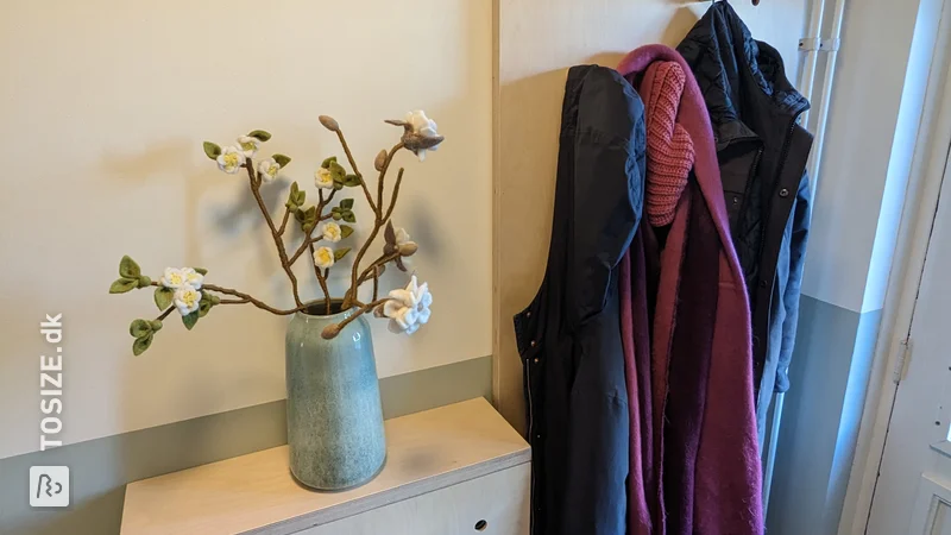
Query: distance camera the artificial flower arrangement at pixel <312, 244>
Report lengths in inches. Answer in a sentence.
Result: From the viewpoint of this photo, the artificial flower arrangement at pixel <312, 244> is 43.2 inches away.
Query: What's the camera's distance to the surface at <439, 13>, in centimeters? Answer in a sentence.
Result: The surface at <439, 13> lies at roughly 113.0 centimeters from the camera.
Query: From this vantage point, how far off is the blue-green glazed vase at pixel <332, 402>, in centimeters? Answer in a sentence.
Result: Measured from the camera, the blue-green glazed vase at pixel <332, 402> is 103.6 centimeters away.
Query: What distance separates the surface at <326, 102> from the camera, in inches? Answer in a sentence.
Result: The surface at <326, 102> has a depth from the camera of 43.2 inches.
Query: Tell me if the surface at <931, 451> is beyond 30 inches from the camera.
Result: Yes.
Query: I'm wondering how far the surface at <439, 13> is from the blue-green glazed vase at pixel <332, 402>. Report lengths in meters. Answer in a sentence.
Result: From the blue-green glazed vase at pixel <332, 402> to the surface at <439, 13> it is 0.626 meters.
